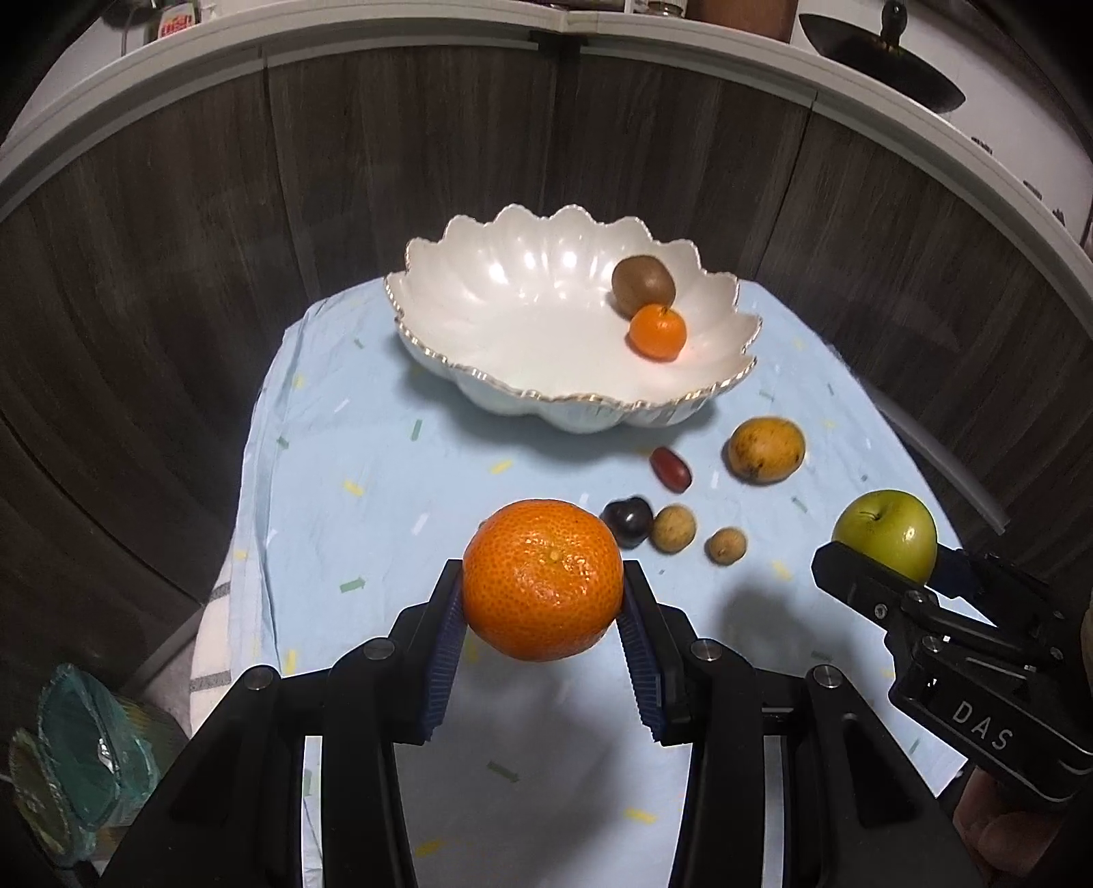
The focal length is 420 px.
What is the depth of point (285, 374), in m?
0.281
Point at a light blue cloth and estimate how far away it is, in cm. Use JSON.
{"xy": [383, 479], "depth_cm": 24.5}
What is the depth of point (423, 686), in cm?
6.9
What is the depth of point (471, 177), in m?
0.491
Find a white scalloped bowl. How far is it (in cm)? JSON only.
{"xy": [520, 322], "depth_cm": 34.8}
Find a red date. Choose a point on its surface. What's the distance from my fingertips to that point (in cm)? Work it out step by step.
Where the fingertips would meet: pixel (541, 573), depth ≈ 13.1 cm
Red date: pixel (670, 468), depth ≈ 25.9 cm
Ahead = object depth − fingertip depth = 25.9 − 13.1 = 12.8 cm
Right of the fingertips ≈ 8.2 cm
Down from the fingertips ≈ -3.2 cm
Distance = √(ahead² + right² + down²) = √(12.8² + 8.2² + (-3.2)²) = 15.5 cm
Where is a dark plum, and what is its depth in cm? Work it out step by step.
Location: (626, 523)
Edge pixels: (617, 500), (644, 540)
Span in the image = √((644 − 617)² + (540 − 500)²) = 48 px
Real span ≈ 2.7 cm
Depth = focal length × real span / span in the image = 420 × 2.7 / 48 = 23.6 cm
